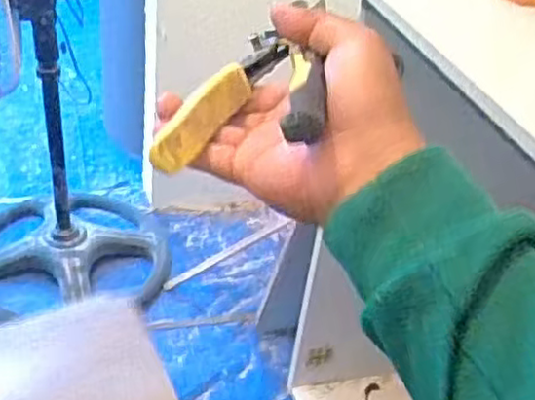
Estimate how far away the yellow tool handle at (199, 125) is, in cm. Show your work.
Opposite edges: (244, 70), (154, 168)
Real span ≈ 7.6 cm
Span in the image = √((244 − 154)² + (168 − 70)²) = 133 px
Focal length ≈ 710 px
Depth = focal length × real span / span in the image = 710 × 7.6 / 133 = 40.6 cm
